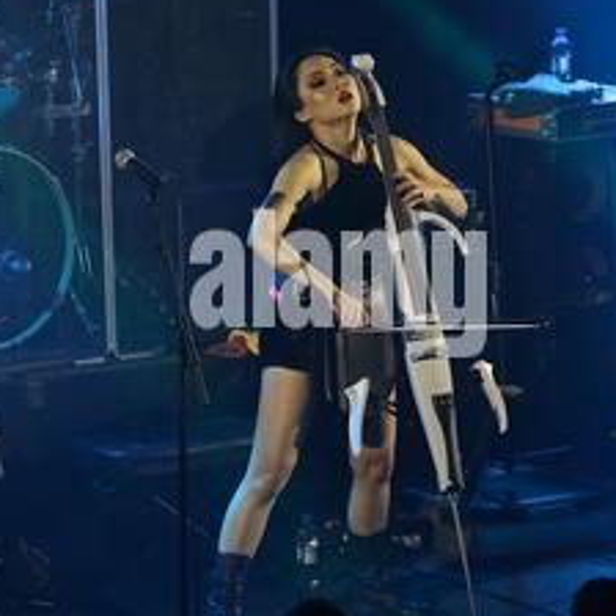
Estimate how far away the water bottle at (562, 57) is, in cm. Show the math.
Opposite edges: (562, 26), (562, 80)
Physical span ≈ 22.2 cm
Span in the image = 80 - 26 = 54 px
Focal length ≈ 3840 px
Depth = focal length · physical span / span in the image = 3840 · 22.2 / 54 = 1578.7 cm
